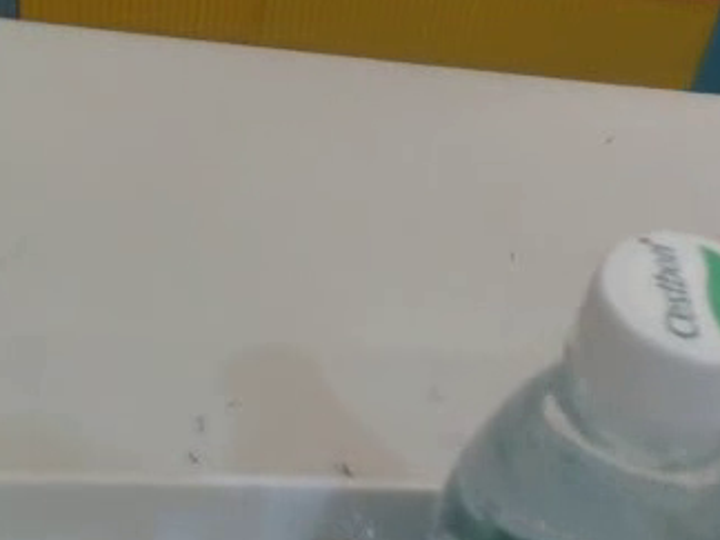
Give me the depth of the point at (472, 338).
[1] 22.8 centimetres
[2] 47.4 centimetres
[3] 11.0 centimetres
2
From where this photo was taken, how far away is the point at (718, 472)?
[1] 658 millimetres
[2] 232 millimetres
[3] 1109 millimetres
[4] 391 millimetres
2
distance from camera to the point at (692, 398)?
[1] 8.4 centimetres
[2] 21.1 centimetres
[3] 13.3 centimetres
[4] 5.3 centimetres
2
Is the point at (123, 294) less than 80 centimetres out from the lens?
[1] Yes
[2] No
1
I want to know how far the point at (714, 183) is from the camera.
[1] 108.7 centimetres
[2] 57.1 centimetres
2
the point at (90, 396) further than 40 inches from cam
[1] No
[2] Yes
1
